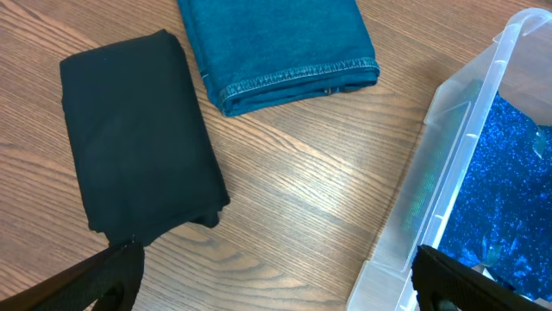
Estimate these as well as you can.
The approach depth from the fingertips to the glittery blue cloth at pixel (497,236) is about 0.208m.
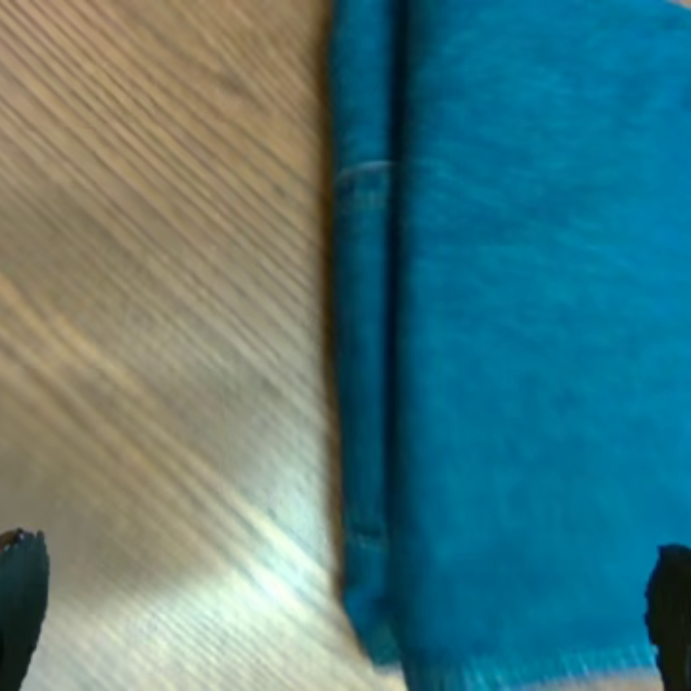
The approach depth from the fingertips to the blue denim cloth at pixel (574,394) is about 0.131m.
